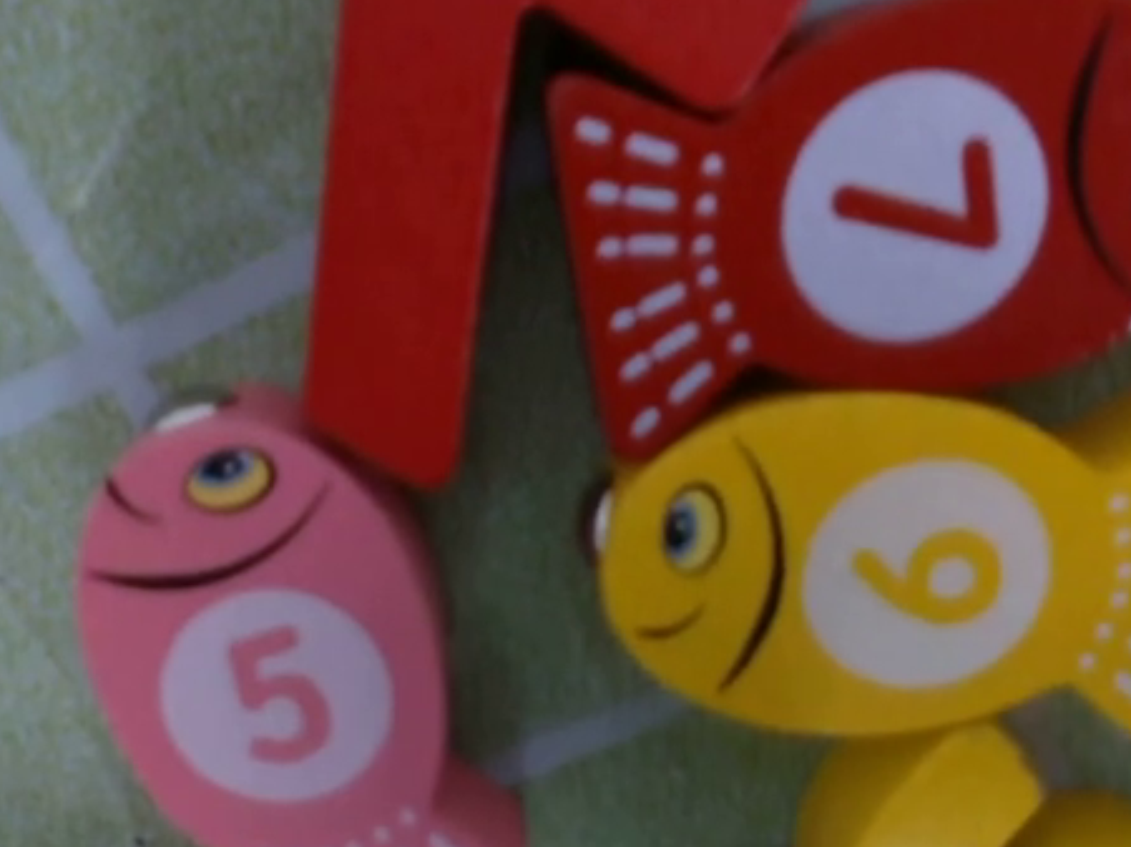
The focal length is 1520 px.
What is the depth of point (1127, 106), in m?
0.082
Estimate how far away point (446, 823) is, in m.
0.098
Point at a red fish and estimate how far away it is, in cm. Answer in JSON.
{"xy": [978, 174], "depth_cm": 8.3}
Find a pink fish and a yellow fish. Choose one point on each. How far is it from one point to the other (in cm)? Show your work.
Pink fish: pixel (260, 606), depth ~ 9.1 cm
Yellow fish: pixel (833, 561), depth ~ 9.1 cm
Difference across the image ~ 3.4 cm
Depth difference = 9.1 - 9.1 = 0.0 cm
Distance = sqrt(difference across the image**2 + depth difference**2) = sqrt(3.4**2 + 0.0**2) = 3.4 cm
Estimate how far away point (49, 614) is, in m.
0.105
